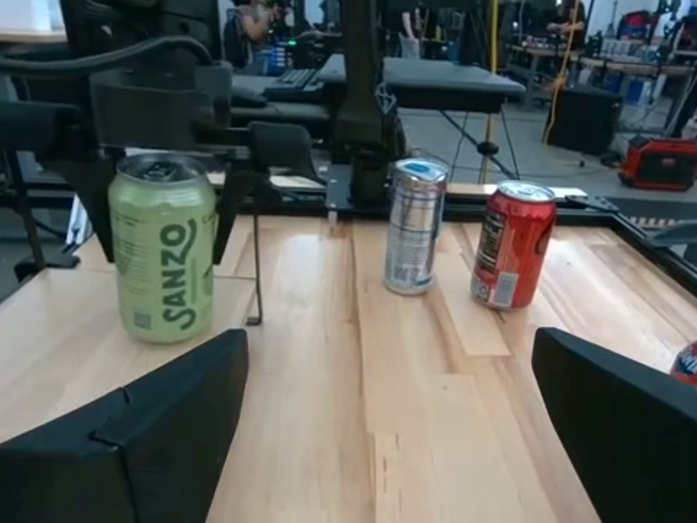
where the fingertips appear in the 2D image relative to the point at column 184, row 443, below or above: Above
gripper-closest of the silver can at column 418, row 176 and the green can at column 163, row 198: The green can
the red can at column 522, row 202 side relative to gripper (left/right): Right
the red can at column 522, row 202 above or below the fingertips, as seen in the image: Above
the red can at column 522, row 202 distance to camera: 0.434 m
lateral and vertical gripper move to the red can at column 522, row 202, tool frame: 0.146 m right and 0.043 m down
